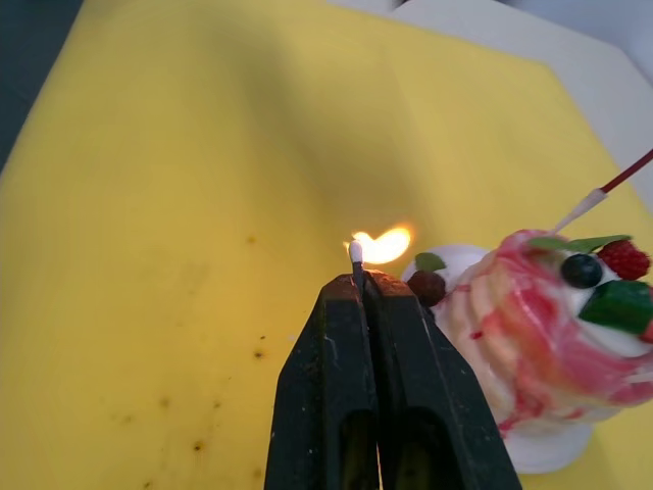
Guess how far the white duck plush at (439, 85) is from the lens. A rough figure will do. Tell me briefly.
I can't answer that: there isn't a white duck plush in the photo.

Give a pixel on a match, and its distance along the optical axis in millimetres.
(356, 256), 110 millimeters

